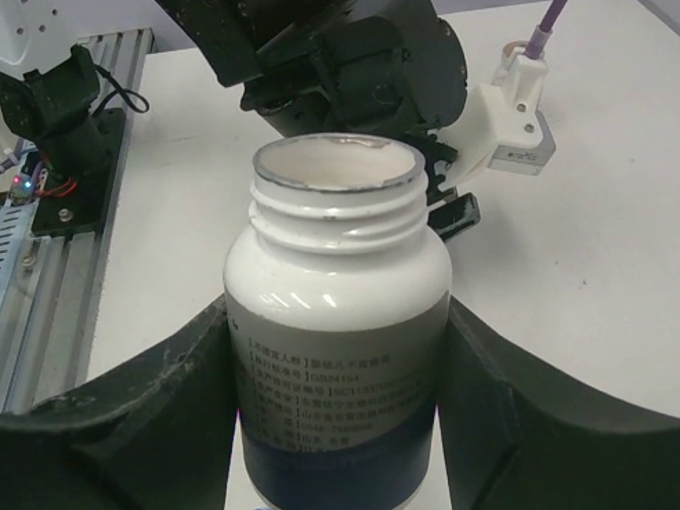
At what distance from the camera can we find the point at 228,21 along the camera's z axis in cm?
27.3

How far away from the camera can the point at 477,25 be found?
72.7 cm

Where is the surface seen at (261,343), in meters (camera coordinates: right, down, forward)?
(-0.015, 0.017, 0.107)

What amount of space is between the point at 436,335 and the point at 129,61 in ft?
2.451

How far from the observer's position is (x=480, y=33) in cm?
71.2

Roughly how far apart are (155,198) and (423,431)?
0.480m

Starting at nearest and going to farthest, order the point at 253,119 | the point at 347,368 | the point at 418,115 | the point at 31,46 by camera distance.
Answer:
the point at 347,368 → the point at 418,115 → the point at 31,46 → the point at 253,119

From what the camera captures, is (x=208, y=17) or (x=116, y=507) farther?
(x=208, y=17)

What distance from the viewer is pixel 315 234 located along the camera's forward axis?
0.324 feet

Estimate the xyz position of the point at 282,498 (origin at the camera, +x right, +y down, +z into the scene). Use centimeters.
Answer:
(-1.3, 5.6, 12.6)

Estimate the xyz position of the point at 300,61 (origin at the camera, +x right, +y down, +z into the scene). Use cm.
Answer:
(-2.1, -10.4, 28.5)

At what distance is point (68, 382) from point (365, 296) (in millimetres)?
400

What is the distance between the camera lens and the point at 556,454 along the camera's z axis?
6.3 cm

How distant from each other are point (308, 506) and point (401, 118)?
0.197 meters

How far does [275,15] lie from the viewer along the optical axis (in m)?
0.281

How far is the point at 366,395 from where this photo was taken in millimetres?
108

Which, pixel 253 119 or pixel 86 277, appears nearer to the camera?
pixel 86 277

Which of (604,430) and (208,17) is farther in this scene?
(208,17)

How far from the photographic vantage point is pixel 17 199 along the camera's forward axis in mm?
566

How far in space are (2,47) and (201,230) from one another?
0.728 feet

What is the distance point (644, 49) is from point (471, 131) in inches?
18.97

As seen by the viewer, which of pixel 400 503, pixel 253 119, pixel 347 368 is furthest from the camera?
pixel 253 119

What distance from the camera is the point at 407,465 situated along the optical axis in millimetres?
124
